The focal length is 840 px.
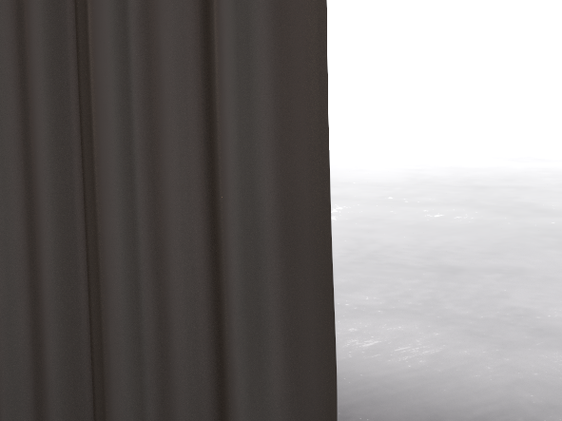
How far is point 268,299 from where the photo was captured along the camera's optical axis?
682mm

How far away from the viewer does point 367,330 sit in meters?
3.05

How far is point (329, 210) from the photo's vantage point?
626 mm

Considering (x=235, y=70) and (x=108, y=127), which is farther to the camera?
(x=108, y=127)

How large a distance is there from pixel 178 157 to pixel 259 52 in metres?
0.11

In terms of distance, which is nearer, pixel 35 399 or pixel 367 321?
pixel 35 399

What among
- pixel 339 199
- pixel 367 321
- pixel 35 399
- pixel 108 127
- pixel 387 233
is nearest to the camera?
pixel 108 127

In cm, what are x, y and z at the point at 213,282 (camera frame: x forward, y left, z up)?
(70, 6, -6)

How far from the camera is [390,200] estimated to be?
534 cm

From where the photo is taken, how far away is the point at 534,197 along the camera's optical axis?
545 cm

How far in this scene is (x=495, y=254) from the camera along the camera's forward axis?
4078 mm

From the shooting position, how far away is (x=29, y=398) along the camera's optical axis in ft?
2.52

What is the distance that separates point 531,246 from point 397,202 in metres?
1.18

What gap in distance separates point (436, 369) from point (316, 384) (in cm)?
211

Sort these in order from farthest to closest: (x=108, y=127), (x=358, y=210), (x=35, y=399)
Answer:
(x=358, y=210), (x=35, y=399), (x=108, y=127)

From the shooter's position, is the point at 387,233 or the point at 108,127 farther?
the point at 387,233

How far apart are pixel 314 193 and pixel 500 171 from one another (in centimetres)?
603

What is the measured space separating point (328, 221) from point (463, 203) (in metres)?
4.74

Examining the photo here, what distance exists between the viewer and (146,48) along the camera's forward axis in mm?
670

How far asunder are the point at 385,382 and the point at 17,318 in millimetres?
1973

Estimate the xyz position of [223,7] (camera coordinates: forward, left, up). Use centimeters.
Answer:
(62, 4, 15)

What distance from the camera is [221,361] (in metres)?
0.70

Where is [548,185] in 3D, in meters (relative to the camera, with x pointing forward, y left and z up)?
(5.85, -1.79, 0.18)
